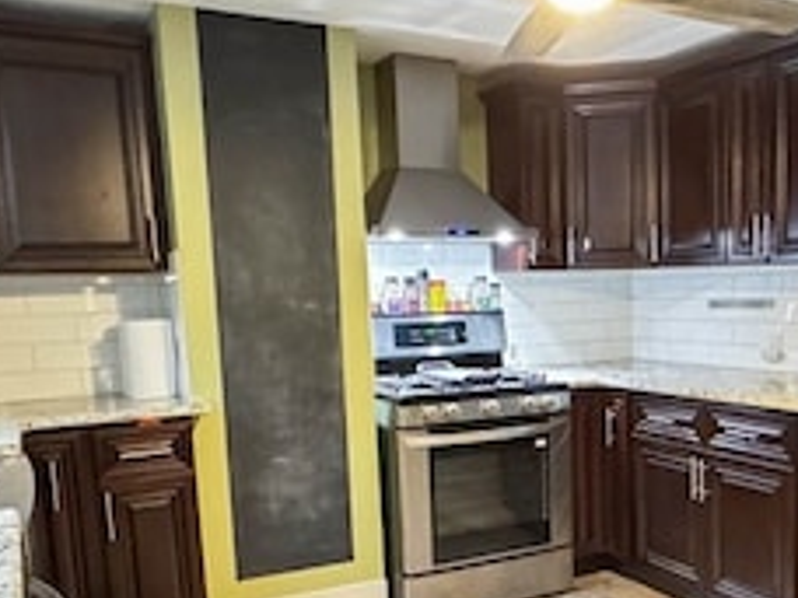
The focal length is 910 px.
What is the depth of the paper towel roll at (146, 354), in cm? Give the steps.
Edges: (146, 318), (146, 402)
Real size ~ 31.4 cm
Size in pixels = 402 - 318 = 84 px
Depth = focal length * real size / size in pixels = 910 * 31.4 / 84 = 340.2 cm
